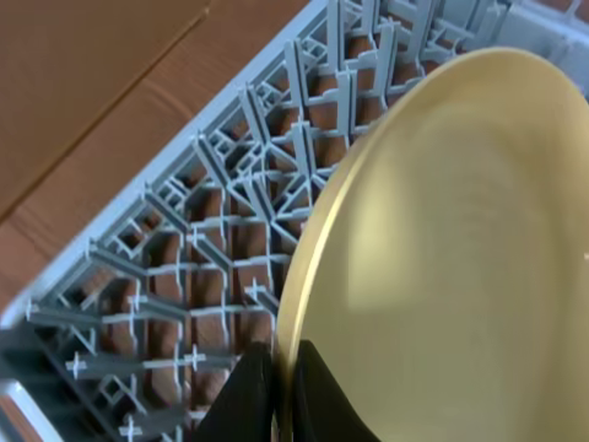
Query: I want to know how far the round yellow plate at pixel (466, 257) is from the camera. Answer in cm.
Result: about 15 cm
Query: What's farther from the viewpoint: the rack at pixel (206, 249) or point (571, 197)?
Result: the rack at pixel (206, 249)
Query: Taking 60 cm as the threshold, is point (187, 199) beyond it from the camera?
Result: no
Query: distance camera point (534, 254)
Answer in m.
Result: about 0.18 m
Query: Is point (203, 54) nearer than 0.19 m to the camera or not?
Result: no
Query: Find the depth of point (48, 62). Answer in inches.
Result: about 13 in
